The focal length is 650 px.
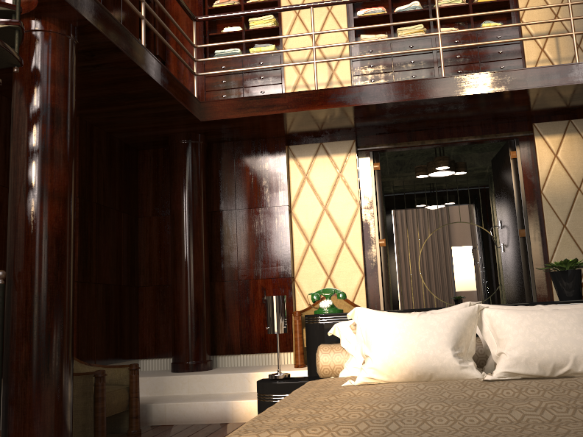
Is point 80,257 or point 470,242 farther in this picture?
point 470,242

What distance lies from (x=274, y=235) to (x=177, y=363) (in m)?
1.29

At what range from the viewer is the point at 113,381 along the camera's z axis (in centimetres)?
417

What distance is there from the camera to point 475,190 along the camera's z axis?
23.9 feet

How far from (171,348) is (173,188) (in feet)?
4.44

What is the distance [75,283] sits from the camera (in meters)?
4.69

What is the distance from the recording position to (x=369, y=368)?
2470 mm

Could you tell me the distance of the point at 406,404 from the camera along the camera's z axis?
1849mm

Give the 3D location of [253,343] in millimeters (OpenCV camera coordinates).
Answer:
(-312, 1032, 5465)

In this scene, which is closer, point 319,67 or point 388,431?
point 388,431

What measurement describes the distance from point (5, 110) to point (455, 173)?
4.01 m

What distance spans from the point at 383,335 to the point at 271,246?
309cm

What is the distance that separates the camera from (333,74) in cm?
577

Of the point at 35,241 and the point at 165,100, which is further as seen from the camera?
the point at 165,100

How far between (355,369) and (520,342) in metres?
0.75

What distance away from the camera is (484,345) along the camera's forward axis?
2862mm

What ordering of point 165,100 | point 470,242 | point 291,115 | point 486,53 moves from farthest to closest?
point 470,242
point 486,53
point 291,115
point 165,100

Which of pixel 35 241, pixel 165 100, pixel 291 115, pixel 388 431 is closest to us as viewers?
pixel 388 431

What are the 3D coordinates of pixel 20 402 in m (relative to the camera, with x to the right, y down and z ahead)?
(-1.22, 0.83, 3.02)

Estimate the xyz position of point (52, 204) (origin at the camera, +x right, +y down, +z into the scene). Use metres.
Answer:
(-1.15, -0.07, 3.18)

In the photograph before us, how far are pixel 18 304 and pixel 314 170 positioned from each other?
3.08 metres

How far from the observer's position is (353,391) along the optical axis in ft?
7.32

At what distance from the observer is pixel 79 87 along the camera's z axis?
428 centimetres
